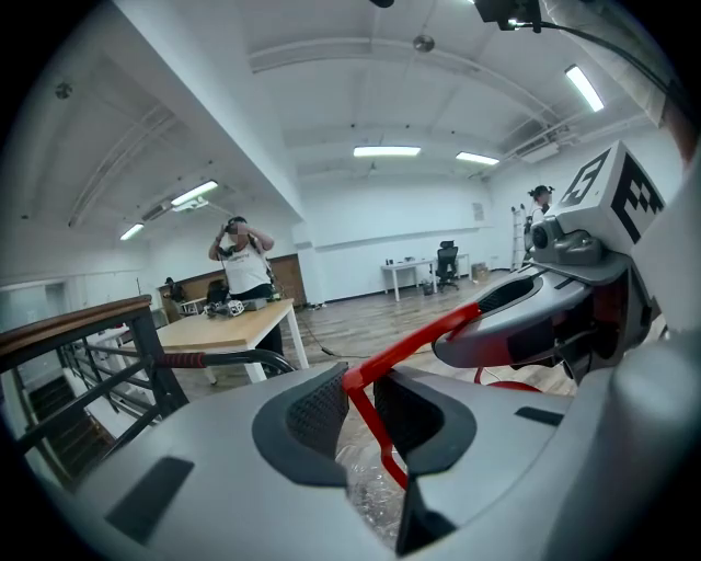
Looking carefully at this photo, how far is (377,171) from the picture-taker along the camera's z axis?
3.784 m

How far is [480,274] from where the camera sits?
3930 millimetres

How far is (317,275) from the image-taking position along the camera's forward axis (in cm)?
407.6

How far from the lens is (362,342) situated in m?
1.990

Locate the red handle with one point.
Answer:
(367, 378)

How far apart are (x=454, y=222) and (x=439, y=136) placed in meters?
2.403

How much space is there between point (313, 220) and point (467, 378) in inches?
163.38

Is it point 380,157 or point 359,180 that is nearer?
point 380,157

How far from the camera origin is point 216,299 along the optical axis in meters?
1.913

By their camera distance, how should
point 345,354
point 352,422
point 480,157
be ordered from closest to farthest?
1. point 352,422
2. point 345,354
3. point 480,157

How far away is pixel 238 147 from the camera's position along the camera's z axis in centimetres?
102.5

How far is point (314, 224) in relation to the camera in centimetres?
396.2

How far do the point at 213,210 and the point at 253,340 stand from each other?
14.622 feet

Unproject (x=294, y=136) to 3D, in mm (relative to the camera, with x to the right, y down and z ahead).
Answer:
(-1124, -2650, 2360)

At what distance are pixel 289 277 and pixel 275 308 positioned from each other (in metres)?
3.271

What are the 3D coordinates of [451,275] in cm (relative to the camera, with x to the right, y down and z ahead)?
(219.2, -13.2, 348.9)

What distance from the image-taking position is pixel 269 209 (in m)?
3.818
